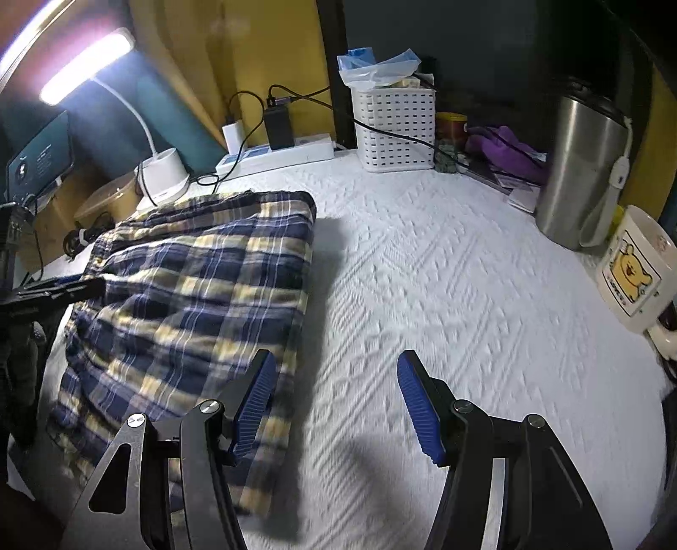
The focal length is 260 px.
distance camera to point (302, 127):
0.359 meters
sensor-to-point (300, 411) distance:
0.138 meters
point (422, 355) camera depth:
0.151 meters
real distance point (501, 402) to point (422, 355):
0.060 meters
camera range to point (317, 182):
0.307 meters
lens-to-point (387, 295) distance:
0.184 meters
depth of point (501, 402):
0.122 meters
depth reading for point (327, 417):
0.135 meters
